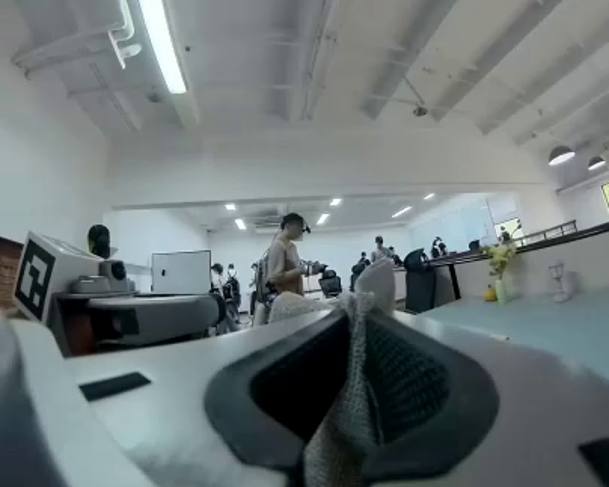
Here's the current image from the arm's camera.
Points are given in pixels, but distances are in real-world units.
Can you measure point (440,153) to point (231,162)?
Somewhere around 356 centimeters.
Tell me if point (465,314) is beyond 60 centimeters from the camera. (Y/N)
Y
Judge whether point (379,136) lies more than 660 centimeters away from the camera. (Y/N)
N
Which is nearer to the camera, would you say: point (231,162) or point (459,133)?
Point (231,162) is nearer the lens.
In three-dimensional space, how far apart are point (238,106) and point (281,42)?
Looks like 126 centimeters.
Which is closer to where the photo was taken from, point (440,153) or point (281,42)?
Point (281,42) is nearer.
How far does point (238,106) lie from the point of view of this shot?
Close to 292 centimeters.
So how far is point (465,314) from point (459,133)?
That's roughly 434 centimeters.
